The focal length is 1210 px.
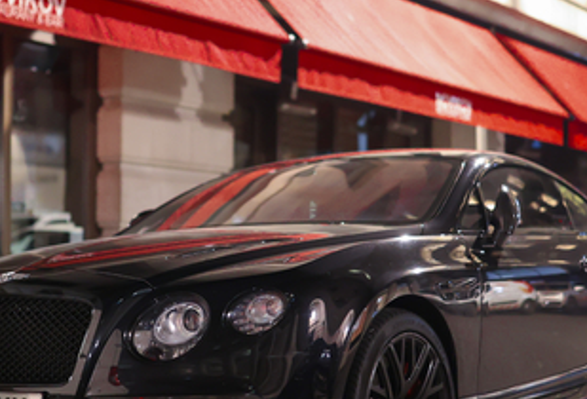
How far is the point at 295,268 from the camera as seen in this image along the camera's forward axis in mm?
4000

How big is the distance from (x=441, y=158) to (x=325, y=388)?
188 cm

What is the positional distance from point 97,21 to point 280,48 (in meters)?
2.20

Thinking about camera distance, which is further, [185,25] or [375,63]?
[375,63]

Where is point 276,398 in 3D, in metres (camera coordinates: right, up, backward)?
(-0.05, -0.62, -3.78)

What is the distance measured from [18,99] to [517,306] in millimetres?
6813

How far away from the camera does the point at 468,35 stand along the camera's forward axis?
52.0ft

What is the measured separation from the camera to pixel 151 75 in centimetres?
1173

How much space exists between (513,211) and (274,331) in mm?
1726

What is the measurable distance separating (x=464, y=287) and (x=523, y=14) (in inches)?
552

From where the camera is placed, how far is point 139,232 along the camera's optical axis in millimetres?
5316

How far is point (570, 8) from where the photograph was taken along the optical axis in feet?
65.7

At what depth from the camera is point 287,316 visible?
3868mm

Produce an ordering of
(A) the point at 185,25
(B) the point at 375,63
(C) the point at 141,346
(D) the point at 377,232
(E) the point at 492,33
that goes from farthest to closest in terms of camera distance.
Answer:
(E) the point at 492,33 > (B) the point at 375,63 > (A) the point at 185,25 > (D) the point at 377,232 > (C) the point at 141,346

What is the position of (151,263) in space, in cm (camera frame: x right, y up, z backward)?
(-48, -21, -404)

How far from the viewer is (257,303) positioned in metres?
3.87

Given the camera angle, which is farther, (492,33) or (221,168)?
(492,33)

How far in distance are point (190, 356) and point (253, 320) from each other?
0.77 ft

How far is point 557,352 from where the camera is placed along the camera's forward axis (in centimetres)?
547

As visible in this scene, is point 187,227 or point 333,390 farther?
point 187,227

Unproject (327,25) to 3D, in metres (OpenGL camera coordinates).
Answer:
(0.33, 1.68, -11.80)

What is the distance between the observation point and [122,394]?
3728mm

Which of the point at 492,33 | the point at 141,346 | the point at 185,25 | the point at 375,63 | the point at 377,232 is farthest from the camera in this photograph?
the point at 492,33
